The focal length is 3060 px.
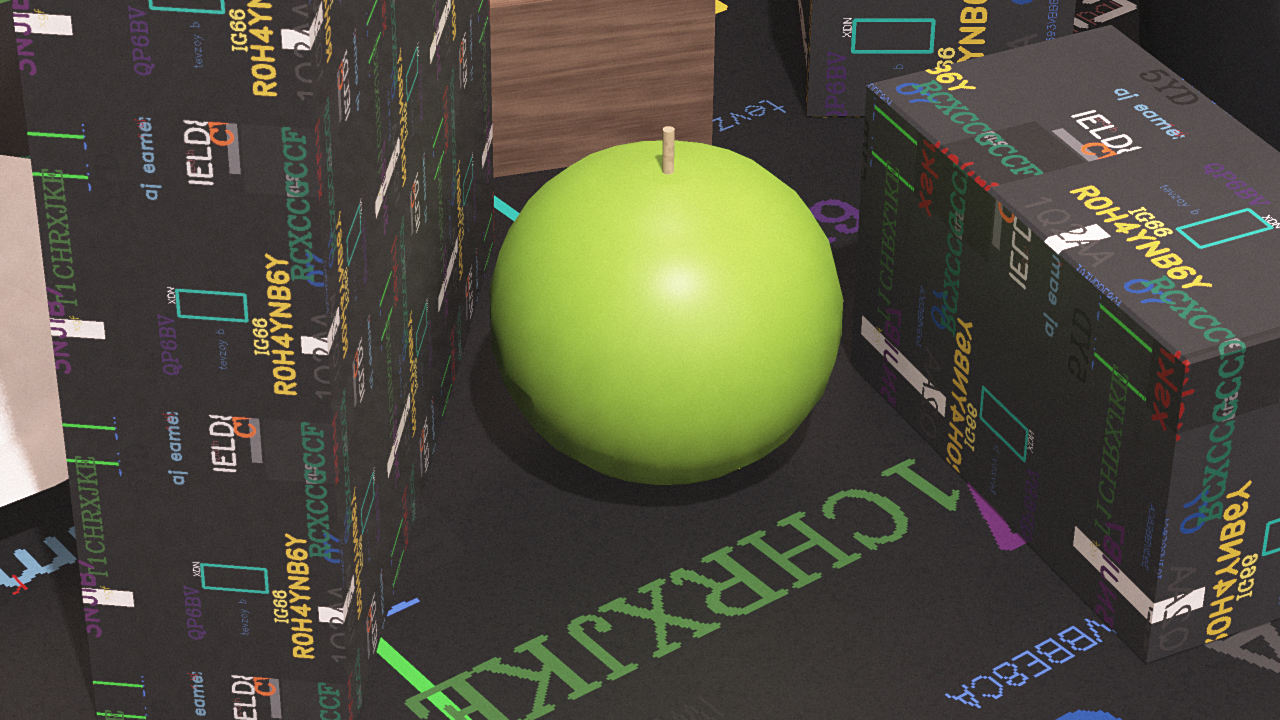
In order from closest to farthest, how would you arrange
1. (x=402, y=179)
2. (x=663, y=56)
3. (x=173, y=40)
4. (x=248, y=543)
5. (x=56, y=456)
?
(x=173, y=40) < (x=248, y=543) < (x=402, y=179) < (x=56, y=456) < (x=663, y=56)

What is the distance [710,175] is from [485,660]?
112 mm

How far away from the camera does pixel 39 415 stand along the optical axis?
0.682 metres

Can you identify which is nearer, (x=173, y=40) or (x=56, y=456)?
(x=173, y=40)

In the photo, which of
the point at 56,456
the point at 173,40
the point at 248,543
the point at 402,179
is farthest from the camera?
the point at 56,456

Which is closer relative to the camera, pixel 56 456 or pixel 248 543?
pixel 248 543

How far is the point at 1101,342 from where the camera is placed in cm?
60.4

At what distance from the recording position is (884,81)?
0.667 m

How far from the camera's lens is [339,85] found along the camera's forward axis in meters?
0.539

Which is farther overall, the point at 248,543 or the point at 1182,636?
the point at 1182,636

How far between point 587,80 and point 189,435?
0.236 m

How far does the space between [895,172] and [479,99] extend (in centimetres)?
10.4

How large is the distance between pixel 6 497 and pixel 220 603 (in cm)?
7.8

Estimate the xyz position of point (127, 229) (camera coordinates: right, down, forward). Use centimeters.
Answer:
(-9.0, -2.3, 53.6)

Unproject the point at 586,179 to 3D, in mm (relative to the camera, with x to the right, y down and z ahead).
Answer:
(-11, -38, 645)

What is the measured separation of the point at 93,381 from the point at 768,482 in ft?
0.569

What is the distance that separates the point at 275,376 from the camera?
550mm

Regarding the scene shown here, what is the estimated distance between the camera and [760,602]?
2.086 ft

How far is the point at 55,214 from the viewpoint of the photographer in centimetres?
53.6

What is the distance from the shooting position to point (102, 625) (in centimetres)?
58.8

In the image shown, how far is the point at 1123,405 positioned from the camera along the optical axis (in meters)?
0.602

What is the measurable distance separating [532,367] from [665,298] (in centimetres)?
3.4

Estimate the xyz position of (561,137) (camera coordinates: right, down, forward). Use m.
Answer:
(-0.020, -0.056, 0.776)
